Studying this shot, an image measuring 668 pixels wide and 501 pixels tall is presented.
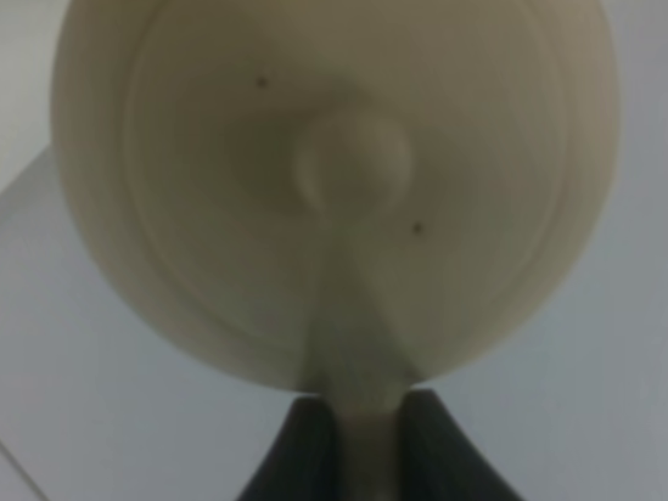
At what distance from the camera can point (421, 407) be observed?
0.110m

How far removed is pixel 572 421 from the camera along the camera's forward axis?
12.17 inches

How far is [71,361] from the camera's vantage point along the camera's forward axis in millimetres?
341

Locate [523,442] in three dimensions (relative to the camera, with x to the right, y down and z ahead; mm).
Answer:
(80, 81, 316)

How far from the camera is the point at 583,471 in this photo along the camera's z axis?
1.032 feet

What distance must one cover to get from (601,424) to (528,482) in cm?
4.1

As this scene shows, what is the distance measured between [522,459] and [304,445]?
0.244 metres

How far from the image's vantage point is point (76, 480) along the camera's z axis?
0.350 m

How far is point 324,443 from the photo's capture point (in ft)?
0.327

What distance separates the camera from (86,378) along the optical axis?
0.341 m

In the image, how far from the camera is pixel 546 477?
32.0cm

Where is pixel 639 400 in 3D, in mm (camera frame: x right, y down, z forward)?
(121, 59, 297)

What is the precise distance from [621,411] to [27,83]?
0.252 metres

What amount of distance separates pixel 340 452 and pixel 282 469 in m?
0.015

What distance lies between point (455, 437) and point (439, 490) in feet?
0.050

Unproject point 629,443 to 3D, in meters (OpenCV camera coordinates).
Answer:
(0.119, 0.078, 0.303)

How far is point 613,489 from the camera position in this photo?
31.1 cm
